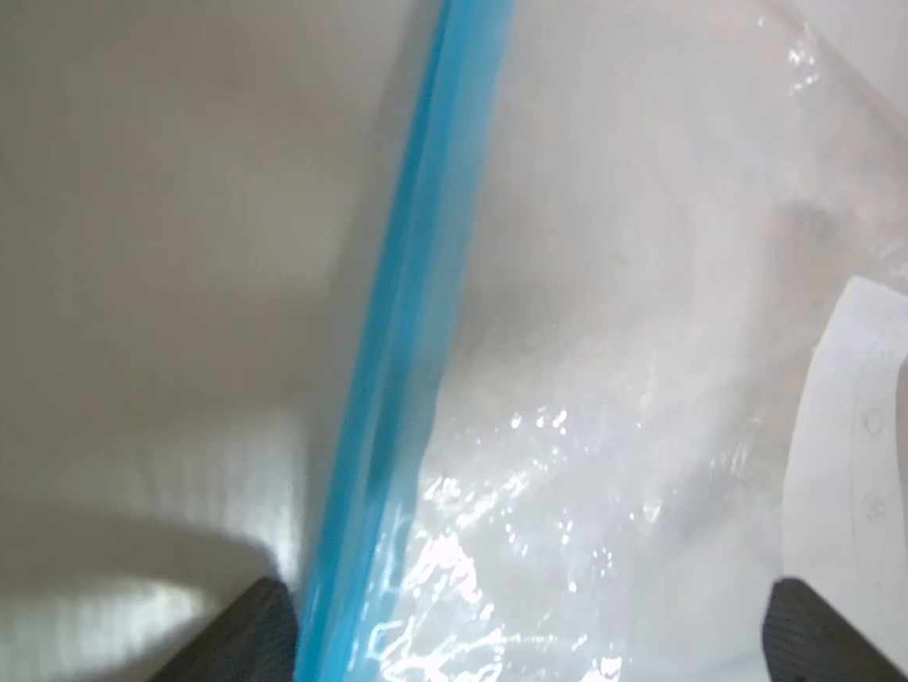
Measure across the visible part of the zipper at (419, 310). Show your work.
True size ≈ 1.8 cm
Opposite edges: (370, 300), (457, 319)
Size in the image = √((457 - 370)² + (319 - 300)²) = 89 px
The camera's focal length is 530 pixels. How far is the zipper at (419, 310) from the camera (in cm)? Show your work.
Depth = focal length · true size / size in the image = 530 · 1.8 / 89 = 10.7 cm
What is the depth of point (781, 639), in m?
0.088
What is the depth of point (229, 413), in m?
0.086
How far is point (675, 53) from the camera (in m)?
0.127
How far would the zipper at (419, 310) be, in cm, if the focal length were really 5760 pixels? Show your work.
Depth = focal length · true size / size in the image = 5760 · 1.8 / 89 = 116.5 cm
